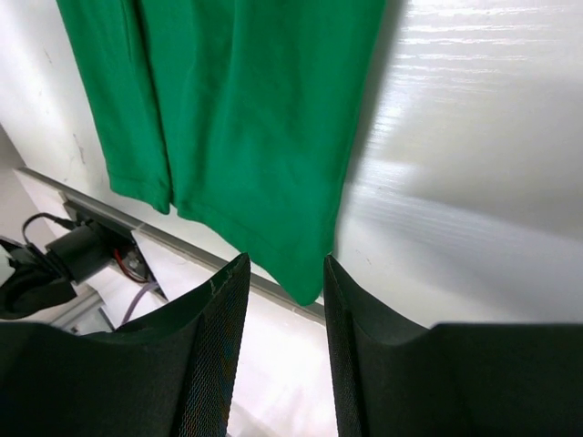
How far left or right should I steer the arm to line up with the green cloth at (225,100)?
3.5cm left.

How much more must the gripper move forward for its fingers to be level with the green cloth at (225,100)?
8.9cm.

